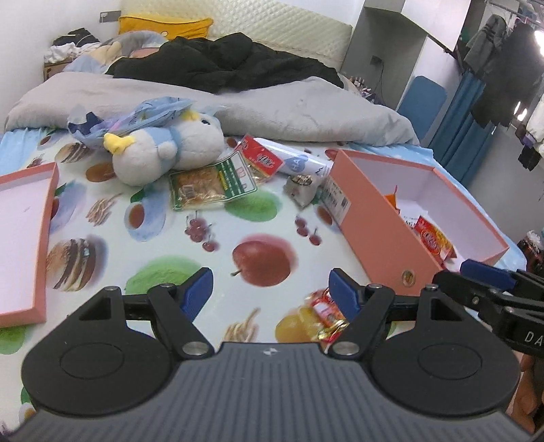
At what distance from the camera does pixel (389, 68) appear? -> It's about 72.6 inches away.
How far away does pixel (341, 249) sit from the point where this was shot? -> Depth: 16.9 inches.
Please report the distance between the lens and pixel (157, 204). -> Close to 15.6 inches.
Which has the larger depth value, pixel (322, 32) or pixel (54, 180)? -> I think pixel (322, 32).
